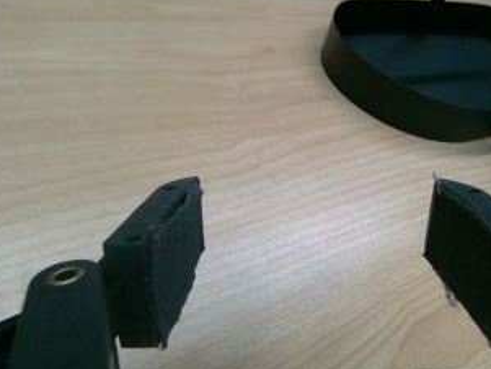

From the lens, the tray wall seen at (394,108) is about 23 centimeters away.
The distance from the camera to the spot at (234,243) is 16 centimeters.
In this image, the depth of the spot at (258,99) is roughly 23 centimeters.
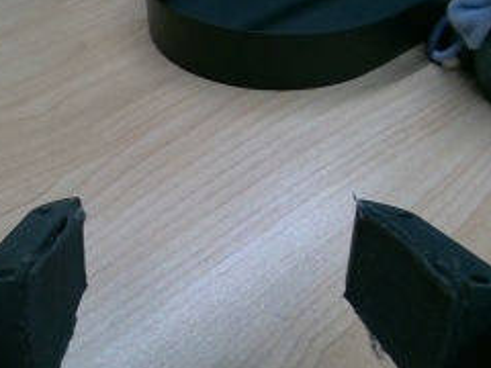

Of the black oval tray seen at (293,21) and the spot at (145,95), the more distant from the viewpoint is the black oval tray seen at (293,21).
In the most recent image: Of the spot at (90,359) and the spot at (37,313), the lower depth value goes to the spot at (37,313).
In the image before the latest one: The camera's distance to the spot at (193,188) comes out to 9 centimeters.
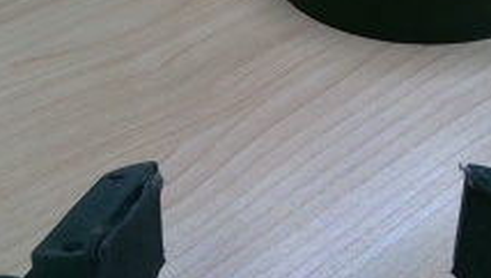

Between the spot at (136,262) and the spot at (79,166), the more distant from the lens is the spot at (79,166).
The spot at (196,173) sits 18 centimeters from the camera.
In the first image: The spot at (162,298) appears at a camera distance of 7 centimeters.
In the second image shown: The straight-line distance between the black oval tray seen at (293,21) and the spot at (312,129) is 9 centimeters.
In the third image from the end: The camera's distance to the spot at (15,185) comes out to 16 centimeters.
